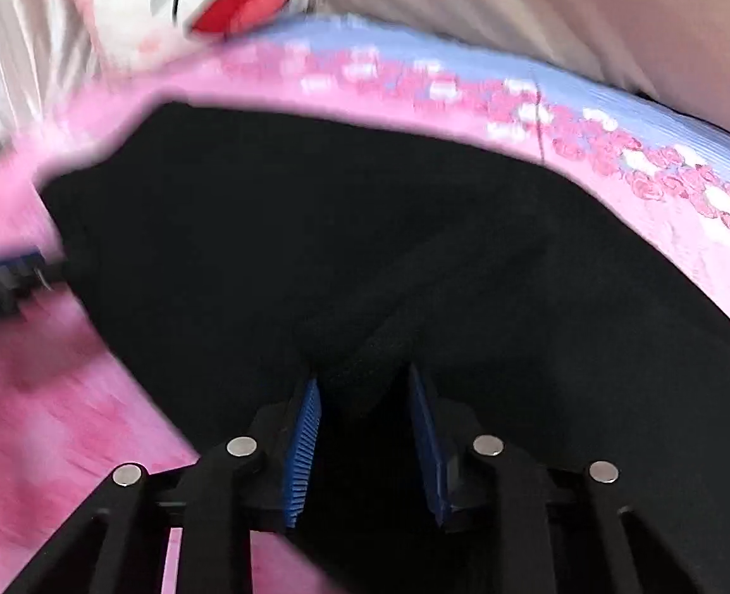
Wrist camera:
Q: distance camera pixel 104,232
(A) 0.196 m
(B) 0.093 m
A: A
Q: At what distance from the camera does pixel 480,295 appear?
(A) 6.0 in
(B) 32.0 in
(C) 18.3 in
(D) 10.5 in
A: A
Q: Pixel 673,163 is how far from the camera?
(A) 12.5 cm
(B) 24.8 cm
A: B
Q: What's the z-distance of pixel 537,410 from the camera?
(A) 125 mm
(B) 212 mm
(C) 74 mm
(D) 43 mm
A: A
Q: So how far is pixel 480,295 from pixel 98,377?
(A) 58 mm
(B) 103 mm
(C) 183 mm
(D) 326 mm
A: C
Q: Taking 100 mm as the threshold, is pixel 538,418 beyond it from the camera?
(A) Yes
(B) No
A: A
